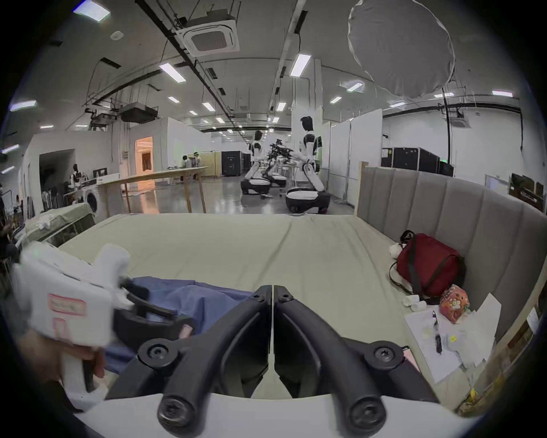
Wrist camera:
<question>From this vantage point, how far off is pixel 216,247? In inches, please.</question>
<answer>24.4</answer>
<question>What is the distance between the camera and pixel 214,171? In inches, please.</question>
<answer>294.4</answer>
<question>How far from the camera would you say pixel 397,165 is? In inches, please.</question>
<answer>125.7</answer>
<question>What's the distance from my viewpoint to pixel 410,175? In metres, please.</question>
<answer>0.532</answer>
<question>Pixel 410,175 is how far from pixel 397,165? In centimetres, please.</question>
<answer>386.1</answer>
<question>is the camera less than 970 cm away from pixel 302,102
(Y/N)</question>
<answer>Y</answer>
